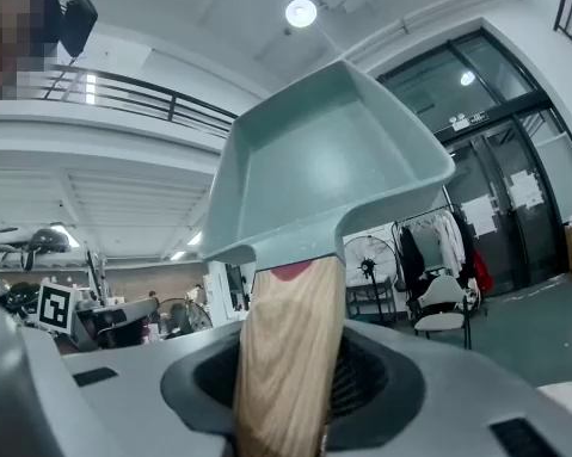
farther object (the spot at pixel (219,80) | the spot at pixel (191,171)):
spot at pixel (219,80)
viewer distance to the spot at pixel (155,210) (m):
2.9
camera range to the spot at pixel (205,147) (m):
1.9
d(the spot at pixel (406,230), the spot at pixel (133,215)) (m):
4.8
